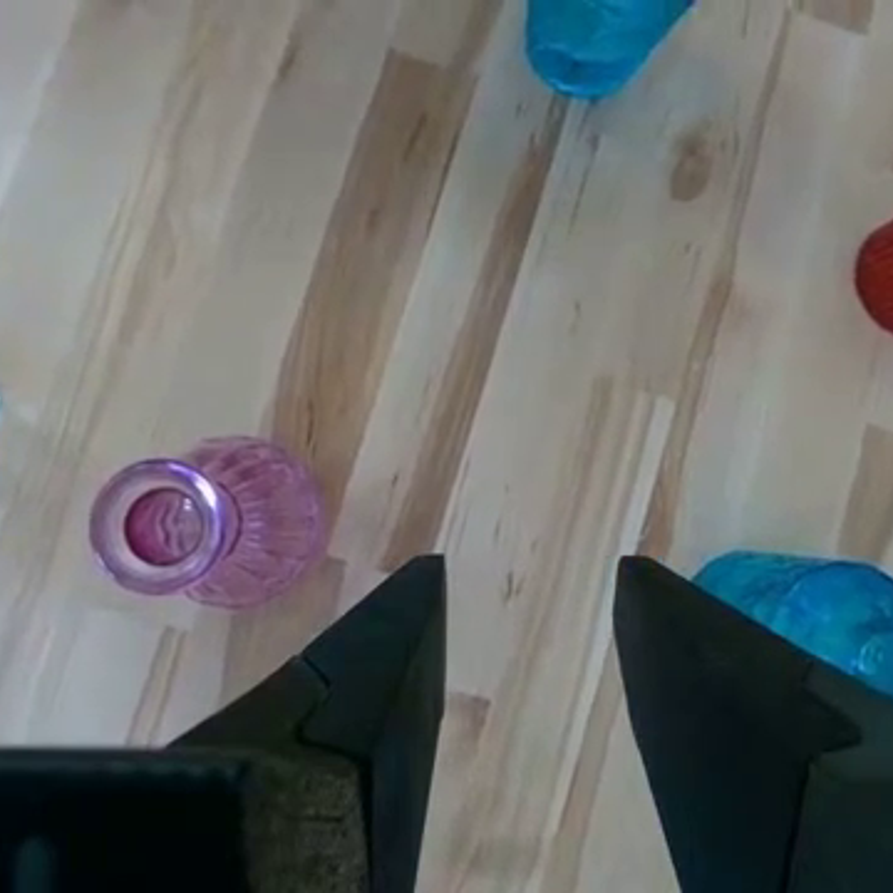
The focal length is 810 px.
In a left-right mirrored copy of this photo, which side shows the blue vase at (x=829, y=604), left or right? left
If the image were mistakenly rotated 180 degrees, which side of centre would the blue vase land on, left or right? left
